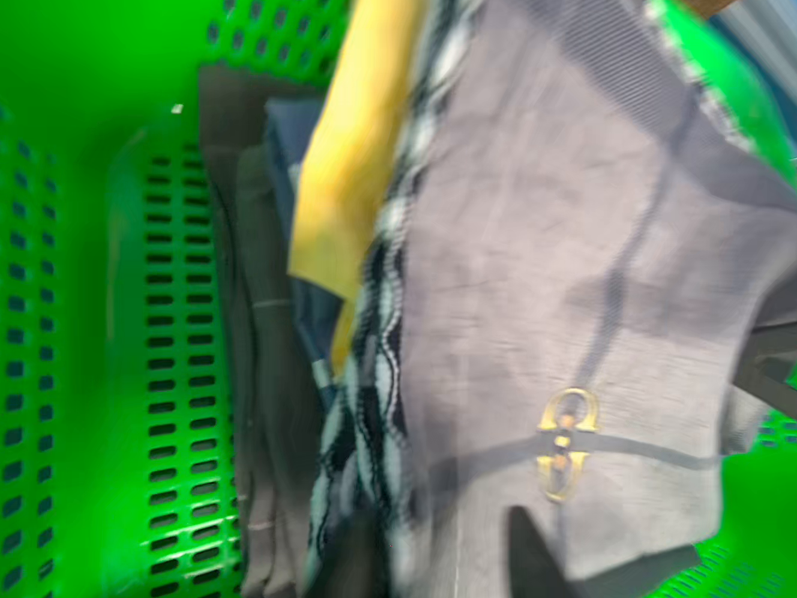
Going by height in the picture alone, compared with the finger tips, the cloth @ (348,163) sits higher.
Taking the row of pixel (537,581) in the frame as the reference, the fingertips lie above it.
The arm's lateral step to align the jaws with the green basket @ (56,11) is 0.113 metres to the left.
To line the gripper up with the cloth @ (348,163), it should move 0.027 metres to the left and 0.060 metres up.
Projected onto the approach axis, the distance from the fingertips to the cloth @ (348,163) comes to 0.051 metres.
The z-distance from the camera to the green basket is 0.117 metres.
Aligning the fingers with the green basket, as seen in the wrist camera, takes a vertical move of 0.097 metres up.
